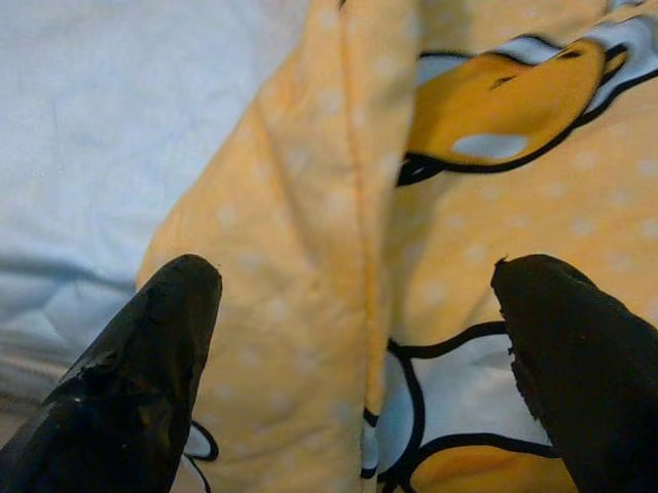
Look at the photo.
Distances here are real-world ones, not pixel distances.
[INFO] distance between the point at (163,467) and the point at (109,331): 24 mm.
[INFO] sensor-to-point at (265,408) distance: 189 mm.
[INFO] viewer distance to the point at (109,331): 69 mm.
[INFO] measured depth of the point at (217,440): 205 mm.
[INFO] closest to lens, the point at (77,287) or the point at (252,414): The point at (252,414).
